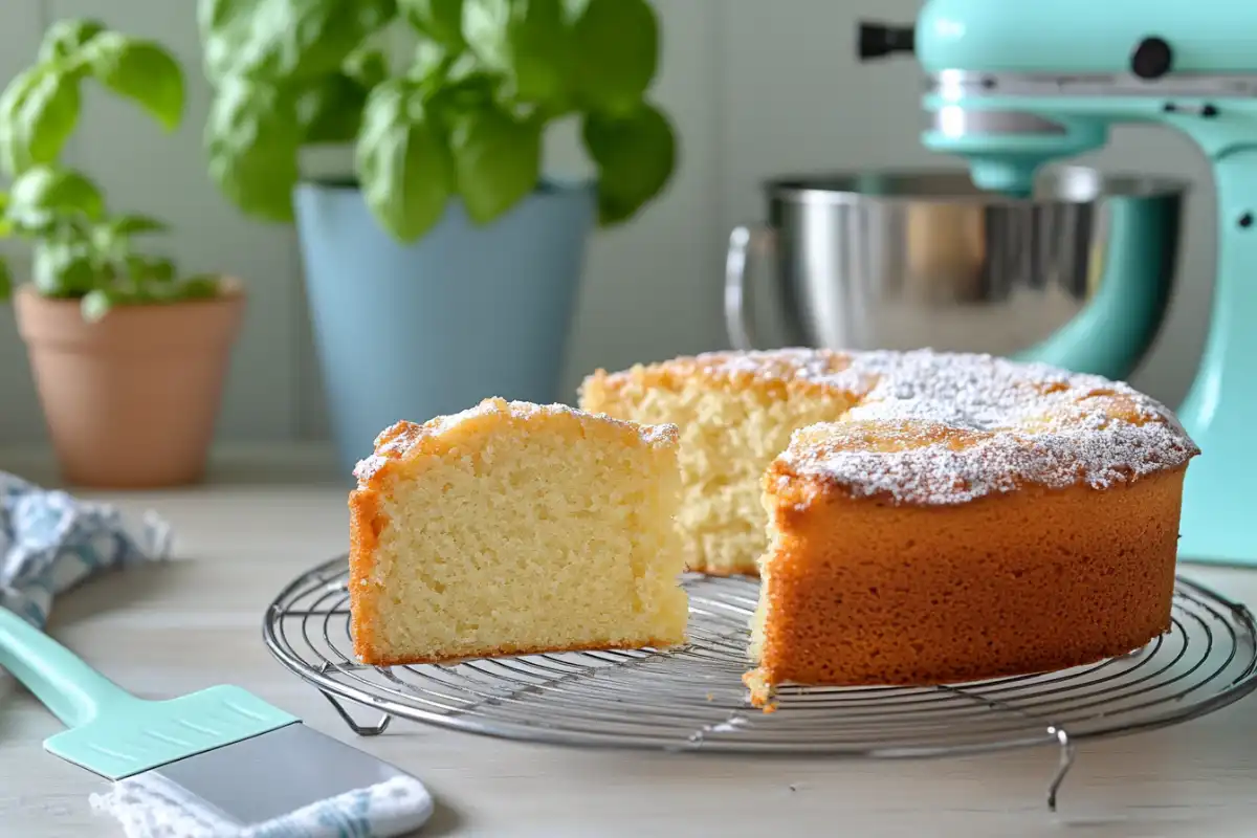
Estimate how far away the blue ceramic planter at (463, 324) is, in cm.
117.7
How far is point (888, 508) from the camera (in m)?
0.881
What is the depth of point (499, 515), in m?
0.918
